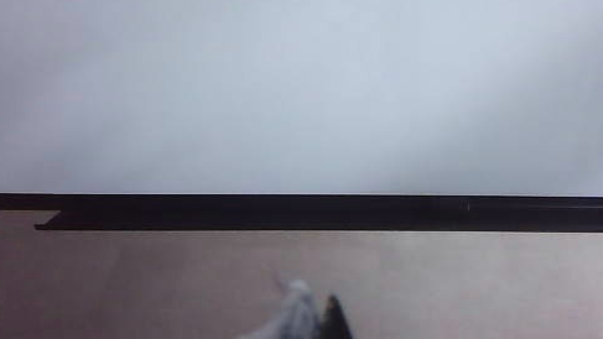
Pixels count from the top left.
How deep is the whiteboard at column 337, row 17 relative to the fingertips, in the gripper's pointing direction?
Options: 307 mm | 1149 mm | 2222 mm | 594 mm

307 mm

